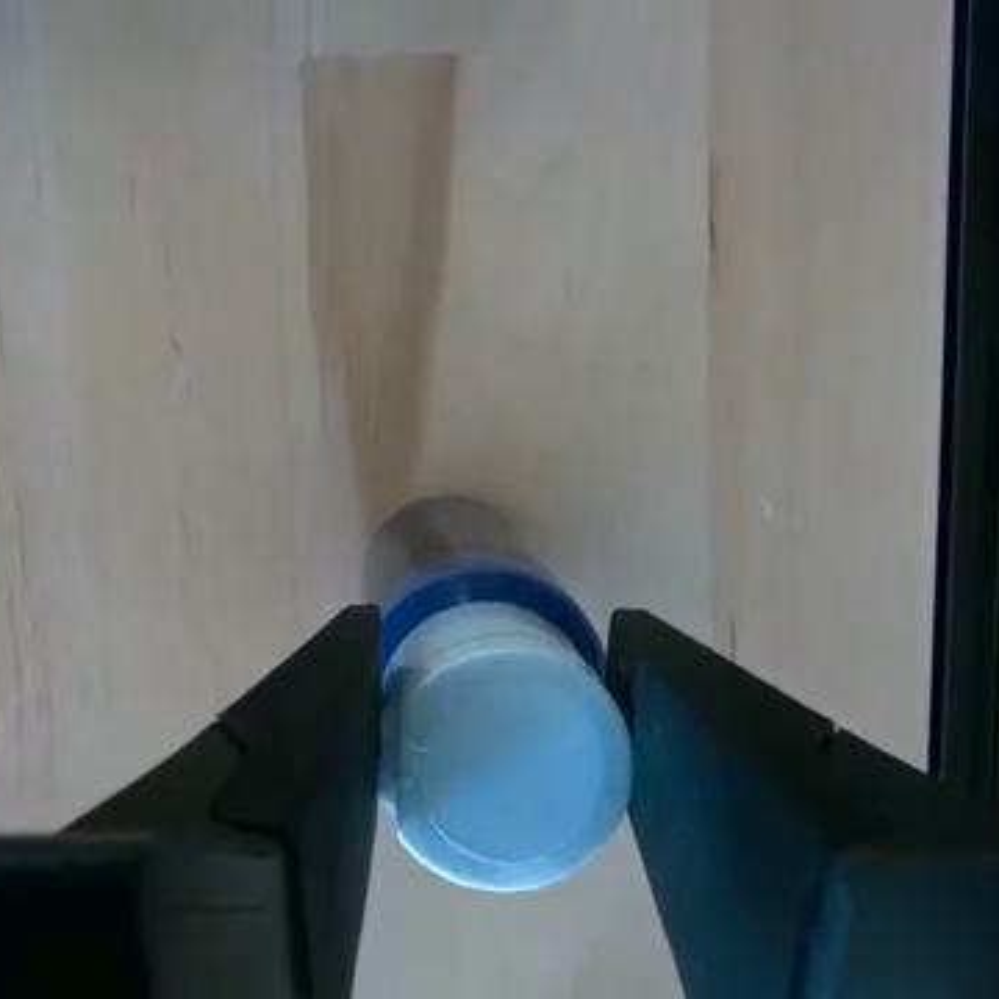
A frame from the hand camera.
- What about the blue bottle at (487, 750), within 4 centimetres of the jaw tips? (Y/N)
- Y
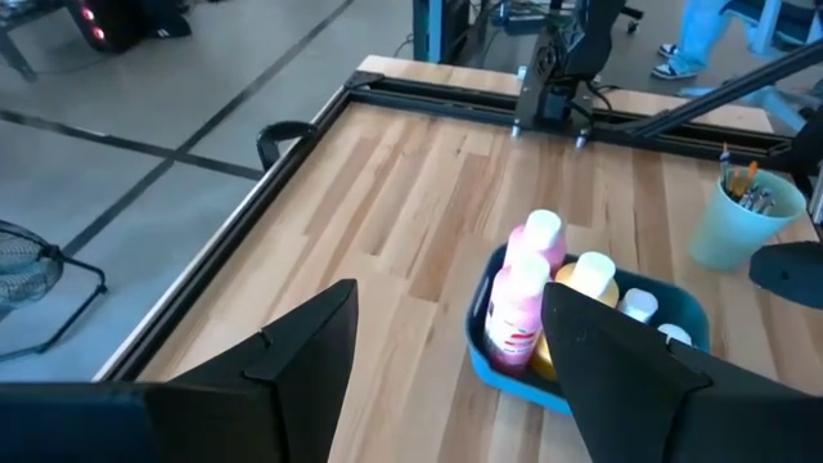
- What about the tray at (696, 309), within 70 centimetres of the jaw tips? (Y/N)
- Y
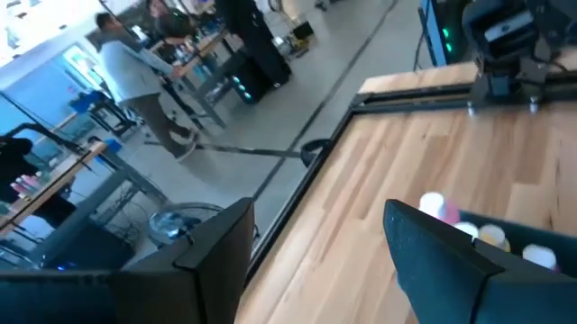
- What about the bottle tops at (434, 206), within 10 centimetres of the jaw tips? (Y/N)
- N
